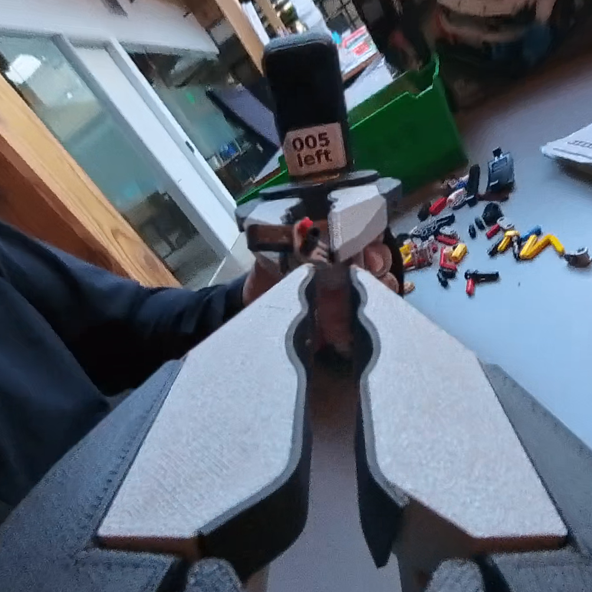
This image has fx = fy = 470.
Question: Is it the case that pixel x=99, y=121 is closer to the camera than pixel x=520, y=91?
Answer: no

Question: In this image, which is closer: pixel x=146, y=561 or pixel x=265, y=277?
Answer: pixel x=146, y=561

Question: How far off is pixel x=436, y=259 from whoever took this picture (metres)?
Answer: approximately 0.390 m

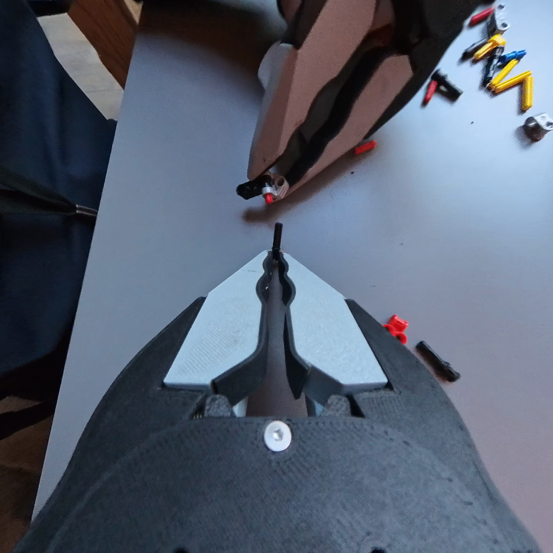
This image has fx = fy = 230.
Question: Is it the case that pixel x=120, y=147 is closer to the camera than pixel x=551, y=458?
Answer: no

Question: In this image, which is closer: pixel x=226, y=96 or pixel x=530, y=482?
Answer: pixel x=530, y=482

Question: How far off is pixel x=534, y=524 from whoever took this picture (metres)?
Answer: approximately 0.116 m

